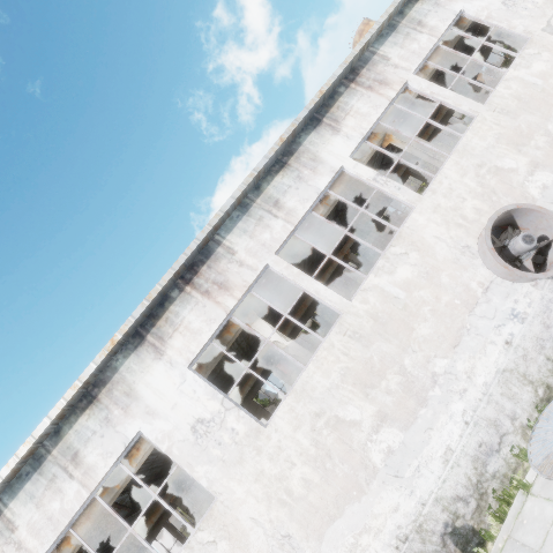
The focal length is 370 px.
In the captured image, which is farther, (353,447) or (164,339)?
(164,339)

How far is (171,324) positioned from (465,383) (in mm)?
7958

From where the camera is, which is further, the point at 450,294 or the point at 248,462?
the point at 450,294

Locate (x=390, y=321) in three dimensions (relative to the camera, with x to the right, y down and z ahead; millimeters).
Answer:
(3079, 1252, 10153)

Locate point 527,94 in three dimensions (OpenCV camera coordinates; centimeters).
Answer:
(816, -593, 1280)

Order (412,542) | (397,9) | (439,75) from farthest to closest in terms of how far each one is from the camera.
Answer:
(439,75), (397,9), (412,542)

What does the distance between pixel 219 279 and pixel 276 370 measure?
15.4m

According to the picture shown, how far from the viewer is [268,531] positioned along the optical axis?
27.5 feet

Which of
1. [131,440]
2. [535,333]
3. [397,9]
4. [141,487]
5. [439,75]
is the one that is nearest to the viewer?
[131,440]

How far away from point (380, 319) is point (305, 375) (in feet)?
8.46

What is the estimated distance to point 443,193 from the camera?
11.6 metres

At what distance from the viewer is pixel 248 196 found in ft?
38.5

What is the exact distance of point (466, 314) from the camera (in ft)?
33.4

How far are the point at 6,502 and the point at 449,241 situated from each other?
1372cm

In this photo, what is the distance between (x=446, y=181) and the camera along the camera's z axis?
11693 millimetres

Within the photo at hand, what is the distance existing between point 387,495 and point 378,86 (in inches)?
495

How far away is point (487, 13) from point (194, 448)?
17.6 meters

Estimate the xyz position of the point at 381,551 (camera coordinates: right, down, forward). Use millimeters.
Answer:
(2370, 6267, 8214)

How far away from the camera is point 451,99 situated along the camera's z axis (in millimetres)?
12835

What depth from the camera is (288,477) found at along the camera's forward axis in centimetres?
881

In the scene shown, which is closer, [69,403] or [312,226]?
[69,403]

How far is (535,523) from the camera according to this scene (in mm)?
7298

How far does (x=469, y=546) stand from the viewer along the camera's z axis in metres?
8.22
